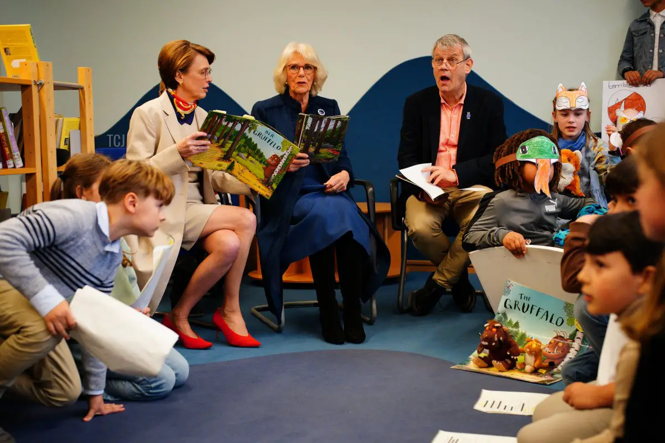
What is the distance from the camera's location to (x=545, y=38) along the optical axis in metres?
4.72

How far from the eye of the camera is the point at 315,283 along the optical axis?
348cm

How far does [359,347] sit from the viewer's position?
3.24 meters

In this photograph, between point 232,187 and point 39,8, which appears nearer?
point 232,187

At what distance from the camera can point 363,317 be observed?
374 cm

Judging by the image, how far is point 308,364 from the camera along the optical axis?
2.97 metres

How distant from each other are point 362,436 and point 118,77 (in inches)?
169

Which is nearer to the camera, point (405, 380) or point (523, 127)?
point (405, 380)

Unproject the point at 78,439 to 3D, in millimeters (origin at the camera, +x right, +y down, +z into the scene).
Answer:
(-790, 678, 2172)

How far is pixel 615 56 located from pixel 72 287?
152 inches

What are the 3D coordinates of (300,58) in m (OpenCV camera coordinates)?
(-0.16, -0.84, 3.59)

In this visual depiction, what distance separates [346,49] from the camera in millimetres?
5094

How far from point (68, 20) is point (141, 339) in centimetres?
468

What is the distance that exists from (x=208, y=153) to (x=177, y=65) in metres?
0.51

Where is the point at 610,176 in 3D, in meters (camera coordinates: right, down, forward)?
(0.83, -0.13, 2.08)

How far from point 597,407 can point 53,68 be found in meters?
5.60

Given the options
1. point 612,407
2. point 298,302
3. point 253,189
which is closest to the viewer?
point 612,407

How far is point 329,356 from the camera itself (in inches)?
122

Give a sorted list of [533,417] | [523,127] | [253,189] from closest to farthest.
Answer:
[533,417], [253,189], [523,127]

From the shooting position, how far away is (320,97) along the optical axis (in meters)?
3.73

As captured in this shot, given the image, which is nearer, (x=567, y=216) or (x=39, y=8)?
(x=567, y=216)

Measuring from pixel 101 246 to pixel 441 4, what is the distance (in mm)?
3505

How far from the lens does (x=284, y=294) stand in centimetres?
439
